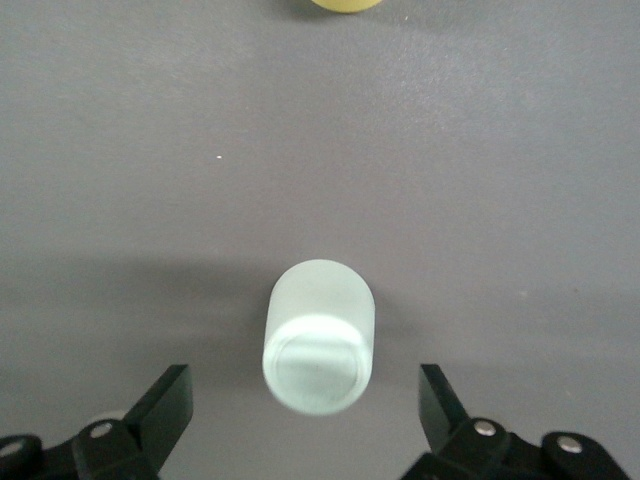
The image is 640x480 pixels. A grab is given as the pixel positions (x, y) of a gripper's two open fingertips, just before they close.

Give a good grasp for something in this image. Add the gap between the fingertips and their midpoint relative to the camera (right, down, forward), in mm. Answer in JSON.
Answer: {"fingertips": [[251, 329], [388, 339]], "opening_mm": 74, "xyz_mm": [-2, 50, 208]}

